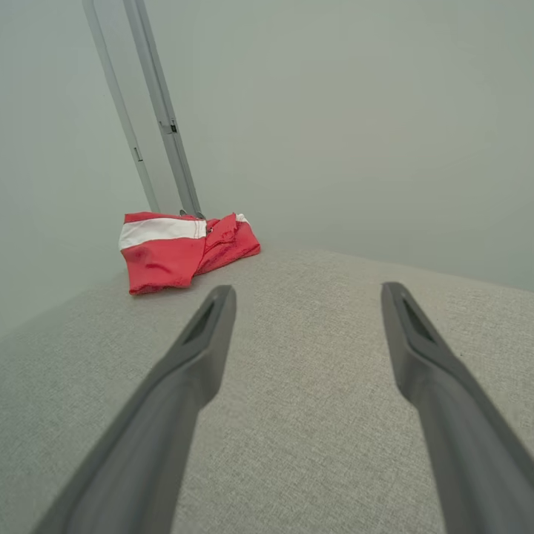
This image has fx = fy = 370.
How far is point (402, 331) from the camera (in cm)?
9.0
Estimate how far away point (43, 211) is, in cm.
76.4
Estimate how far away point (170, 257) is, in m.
0.486
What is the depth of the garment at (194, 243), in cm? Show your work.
Actual span ≈ 19.3 cm
Opposite edges: (123, 256), (253, 234)
Span in pixels = √((253 − 123)² + (256 − 234)²) = 132 px
Depth = focal length × actual span ÷ span in pixels = 370 × 19.3 ÷ 132 = 54.1 cm
